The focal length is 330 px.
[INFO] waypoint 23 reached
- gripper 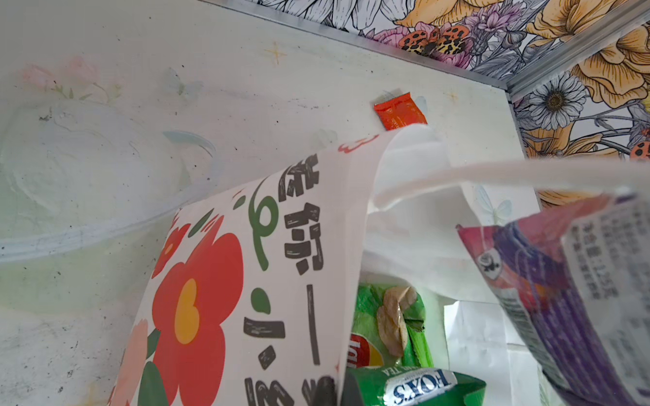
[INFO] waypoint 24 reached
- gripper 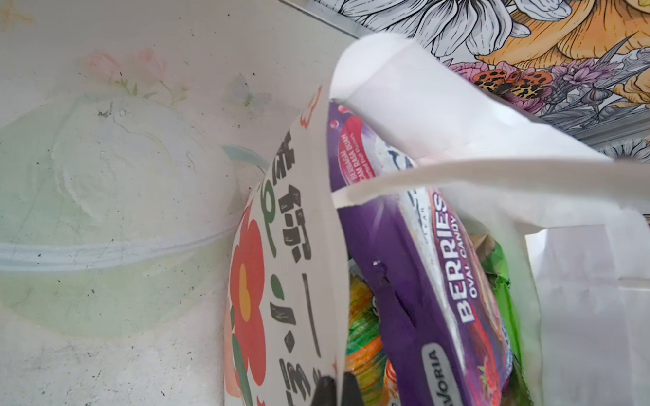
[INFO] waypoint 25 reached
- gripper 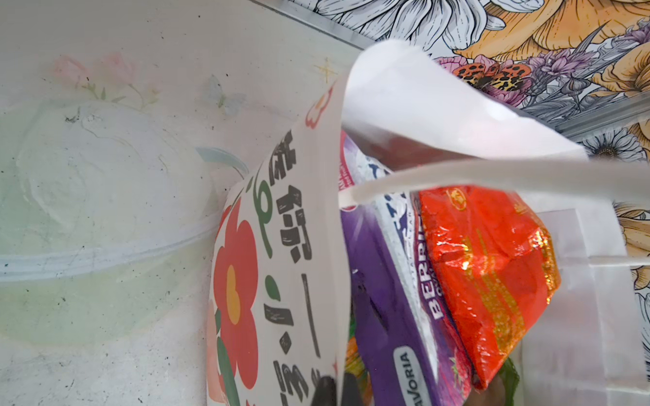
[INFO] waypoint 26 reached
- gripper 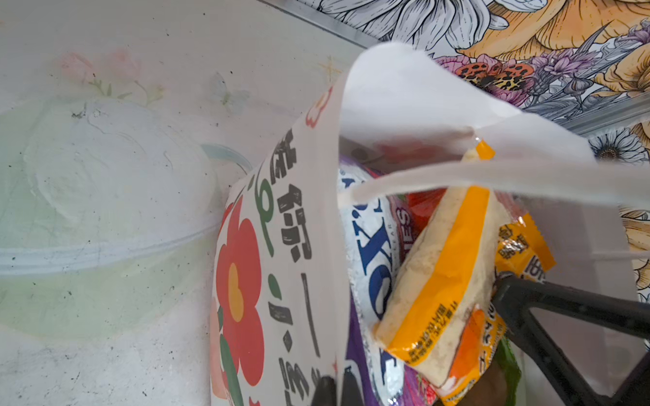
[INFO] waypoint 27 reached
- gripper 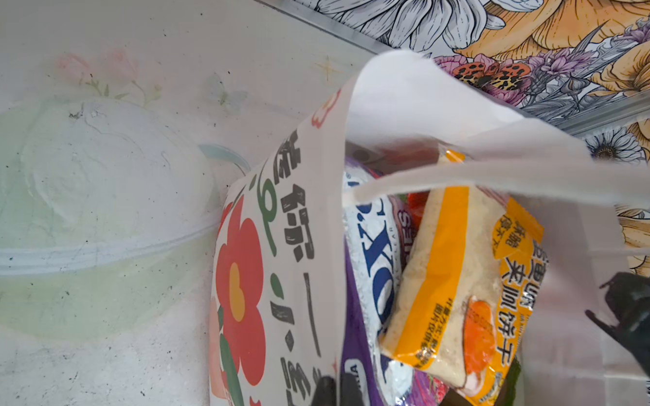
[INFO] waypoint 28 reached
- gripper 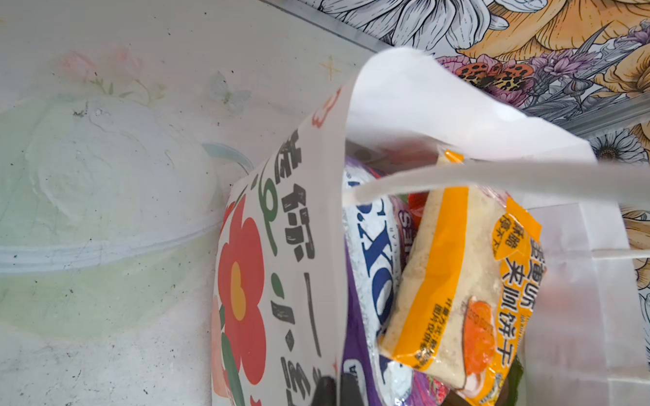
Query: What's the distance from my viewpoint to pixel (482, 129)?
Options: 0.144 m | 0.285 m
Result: 0.144 m
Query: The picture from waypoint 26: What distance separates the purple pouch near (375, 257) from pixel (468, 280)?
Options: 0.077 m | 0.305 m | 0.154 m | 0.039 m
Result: 0.039 m
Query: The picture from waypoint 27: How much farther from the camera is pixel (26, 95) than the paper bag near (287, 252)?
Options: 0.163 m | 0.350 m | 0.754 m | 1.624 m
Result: 0.163 m
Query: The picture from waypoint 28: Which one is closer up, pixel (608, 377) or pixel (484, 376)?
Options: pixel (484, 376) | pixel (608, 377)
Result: pixel (484, 376)
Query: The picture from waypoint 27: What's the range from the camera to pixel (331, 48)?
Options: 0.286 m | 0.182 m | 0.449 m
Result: 0.449 m
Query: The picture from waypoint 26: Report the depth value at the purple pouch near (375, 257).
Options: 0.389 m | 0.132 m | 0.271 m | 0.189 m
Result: 0.132 m
